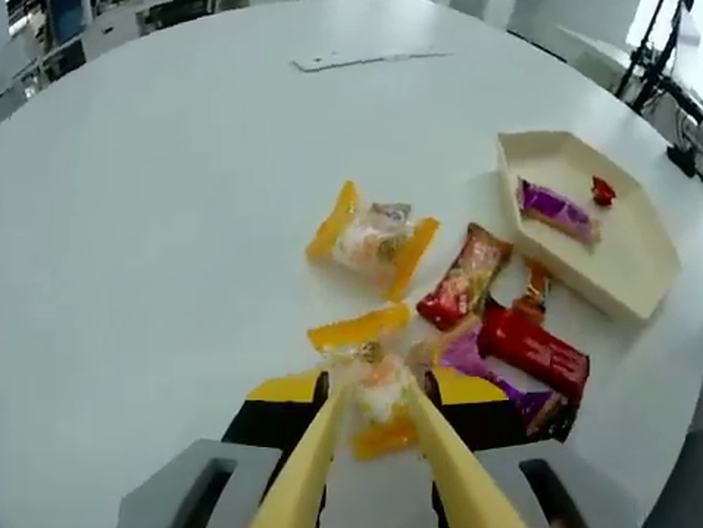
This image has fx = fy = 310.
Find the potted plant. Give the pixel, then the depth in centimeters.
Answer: This image doesn't seem to have a potted plant in it.
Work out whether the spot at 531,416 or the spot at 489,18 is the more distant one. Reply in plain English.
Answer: Of the pair the spot at 531,416 and the spot at 489,18, the one farther out is the spot at 489,18.
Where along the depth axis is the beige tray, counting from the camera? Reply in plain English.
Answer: Along the camera's viewing axis, the beige tray is 18.2 centimetres out.
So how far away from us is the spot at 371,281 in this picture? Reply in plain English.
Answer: The spot at 371,281 sits 18.3 centimetres from the camera.
